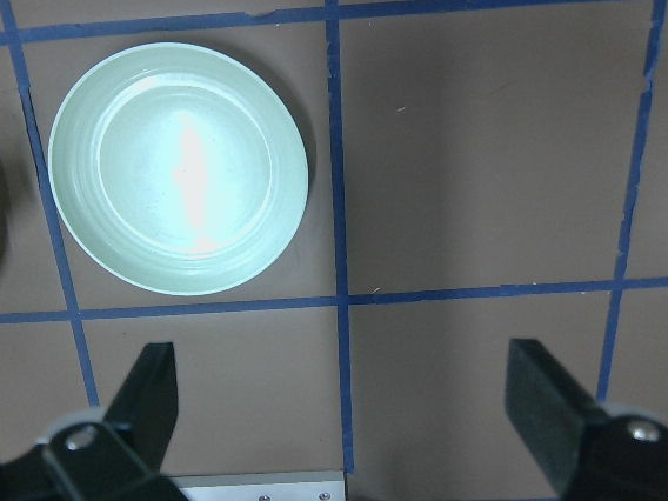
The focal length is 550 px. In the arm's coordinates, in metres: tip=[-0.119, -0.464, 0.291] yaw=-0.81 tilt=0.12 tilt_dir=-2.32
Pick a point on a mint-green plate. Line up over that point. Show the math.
Mint-green plate: pixel (178, 165)
Where the gripper would land: (320, 147)
Error right in the picture: about -0.113 m
Error up in the picture: about -0.011 m
Picture right, in the arm's axes = (cos(yaw), sin(yaw)) = (cos(-0.81), sin(-0.81)) = (0.689, -0.724)
Picture up, in the arm's axes = (-sin(yaw), cos(yaw)) = (0.724, 0.689)
Move = error right * picture right + error up * picture up = -0.113 * (0.689, -0.724) + (-0.011) * (0.724, 0.689) = (-0.086, 0.074) m
New position = tip + move = (-0.119, -0.464) + (-0.086, 0.074) = (-0.205, -0.390) m
Distance to move = sqrt((-0.086)^2 + 0.074^2) = 0.113 m
Lined up already (within 0.02 m)? 0.113 >= 0.02, so no
